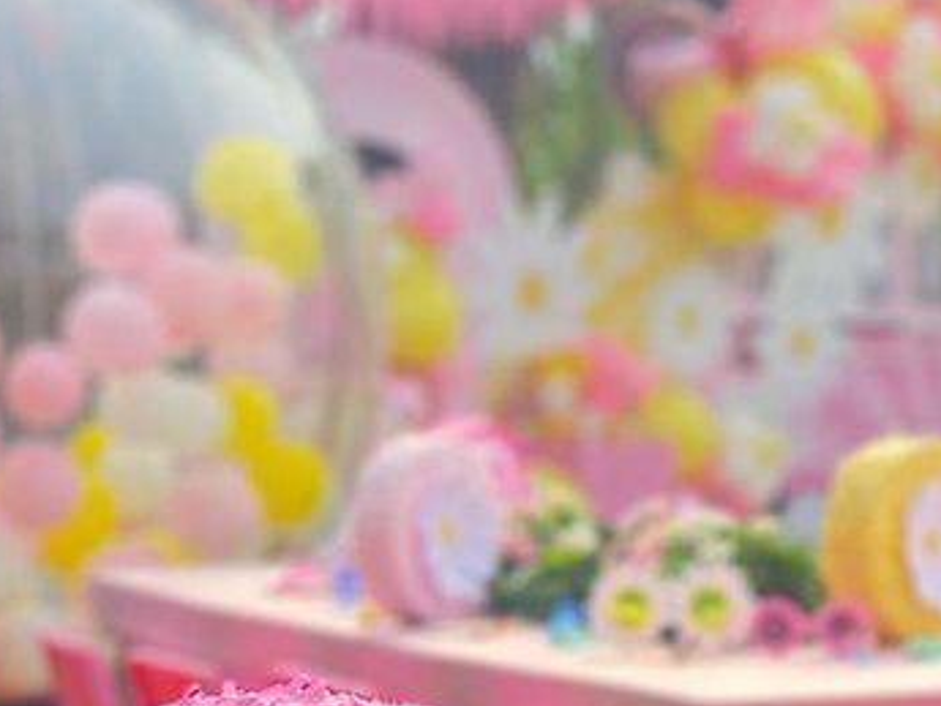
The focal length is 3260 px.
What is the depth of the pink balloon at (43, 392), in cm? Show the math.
Edge pixels: (43, 341), (43, 431)
Real span ≈ 30.0 cm
Span in the image = 431 - 341 = 90 px
Depth = focal length * real span / span in the image = 3260 * 30.0 / 90 = 1086.7 cm
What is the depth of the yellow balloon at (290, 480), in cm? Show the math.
Edge pixels: (285, 438), (285, 533)
Real span ≈ 33.1 cm
Span in the image = 533 - 438 = 95 px
Depth = focal length * real span / span in the image = 3260 * 33.1 / 95 = 1135.9 cm
